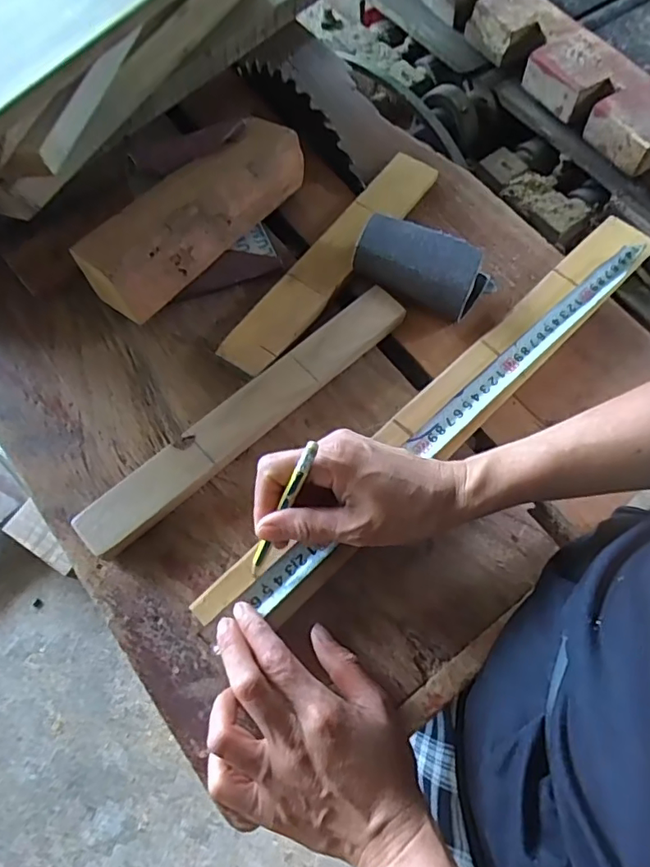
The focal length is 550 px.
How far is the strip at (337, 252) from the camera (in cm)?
47.9
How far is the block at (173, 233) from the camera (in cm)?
45.7
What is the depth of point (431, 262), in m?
0.441
